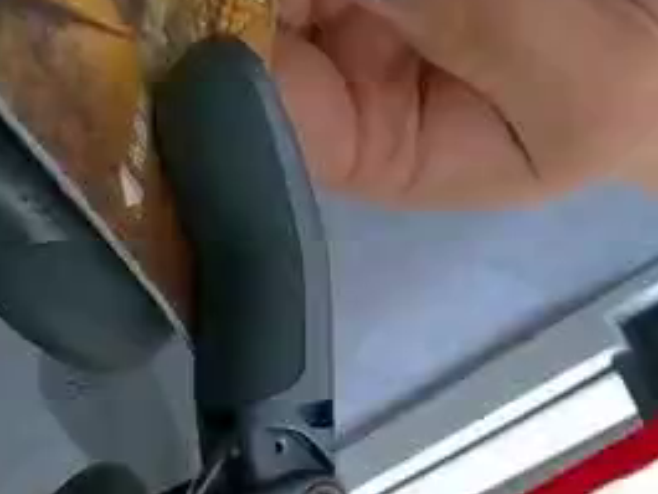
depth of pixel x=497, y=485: 13.0 feet
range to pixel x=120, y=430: 4.3 feet
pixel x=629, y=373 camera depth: 11.6 feet
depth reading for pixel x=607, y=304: 11.4 feet
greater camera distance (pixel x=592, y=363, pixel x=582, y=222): pixel x=592, y=363
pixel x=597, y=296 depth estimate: 11.5 feet
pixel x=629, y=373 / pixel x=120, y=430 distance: 8.4 feet
